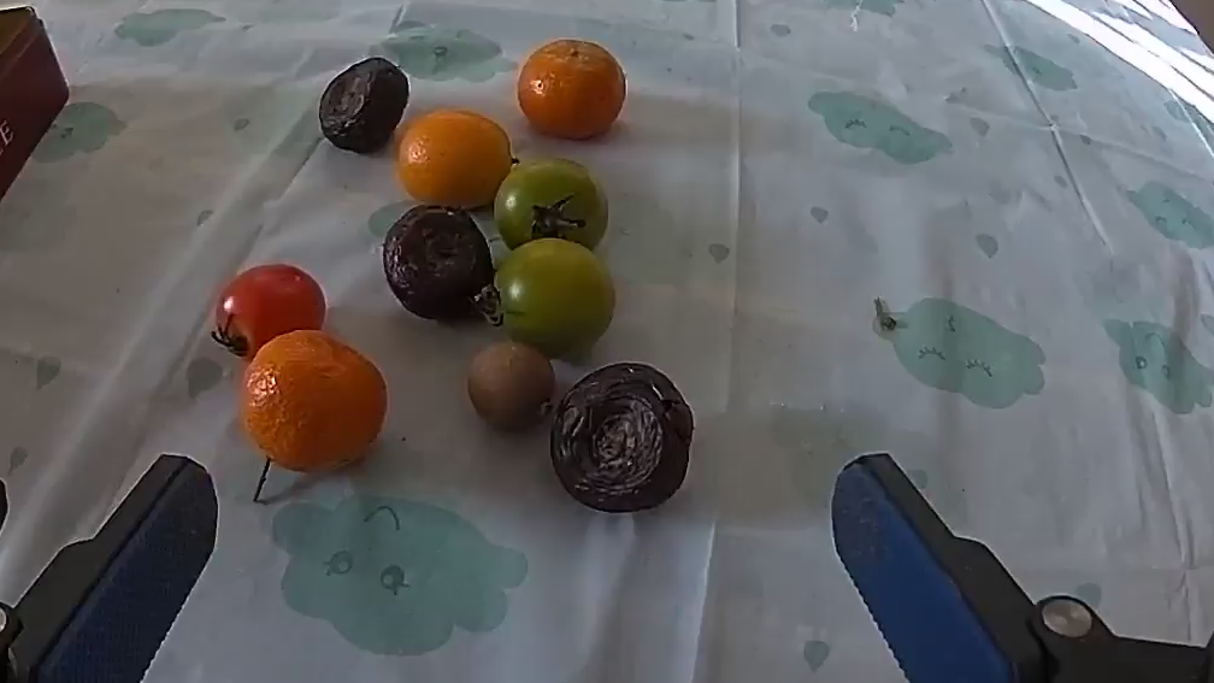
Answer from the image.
Q: The tangerine located at (567, 83) vs the small brown fruit located at (507, 383): which one is larger in actual size?
A: The tangerine
Q: Horizontal direction for moving the small brown fruit located at (507, 383) to the red tomato located at (266, 301)? (left/right)
A: Left
Q: When the tangerine located at (567, 83) is moved to the red tomato located at (266, 301), does it go right or left in the photo?
A: Left
Q: For reaching the red tomato located at (266, 301), does the tangerine located at (567, 83) go up or down in the picture?
A: Down
